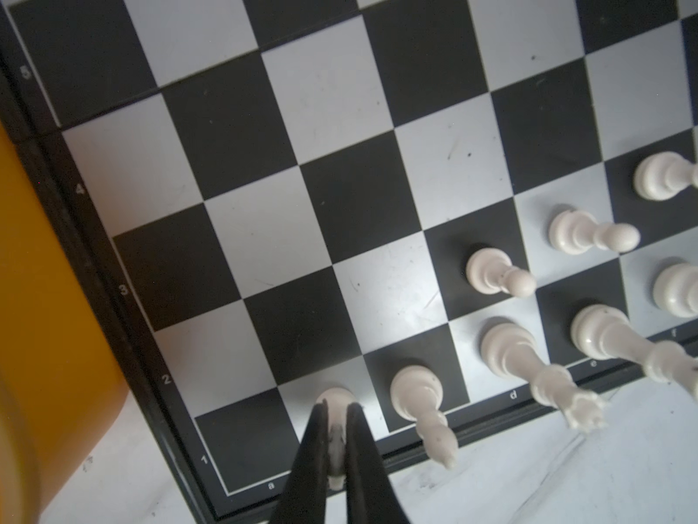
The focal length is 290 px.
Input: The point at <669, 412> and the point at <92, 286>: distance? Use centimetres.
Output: about 27.3 cm
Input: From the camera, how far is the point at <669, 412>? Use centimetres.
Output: about 16.1 cm
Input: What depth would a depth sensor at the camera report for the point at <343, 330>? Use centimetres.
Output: about 11.4 cm
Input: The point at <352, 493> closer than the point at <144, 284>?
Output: yes
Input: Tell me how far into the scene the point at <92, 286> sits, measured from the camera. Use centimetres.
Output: about 10.2 cm
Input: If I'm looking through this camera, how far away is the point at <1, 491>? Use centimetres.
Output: about 6.5 cm
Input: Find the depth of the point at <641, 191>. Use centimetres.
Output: about 11.4 cm
